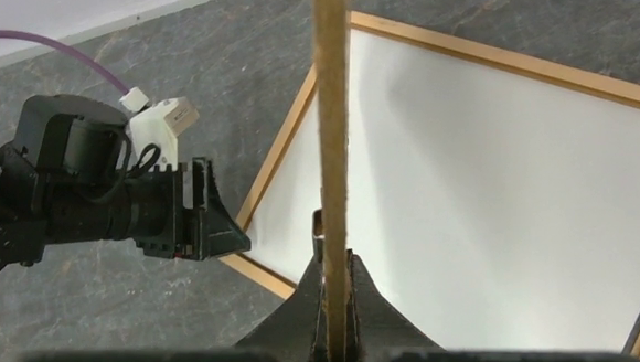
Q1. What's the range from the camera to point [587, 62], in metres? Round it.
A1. 0.47 m

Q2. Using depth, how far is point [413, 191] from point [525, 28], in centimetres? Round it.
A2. 21 cm

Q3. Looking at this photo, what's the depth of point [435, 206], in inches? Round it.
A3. 19 in

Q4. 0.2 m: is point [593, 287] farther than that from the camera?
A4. yes

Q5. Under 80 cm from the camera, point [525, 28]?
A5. yes

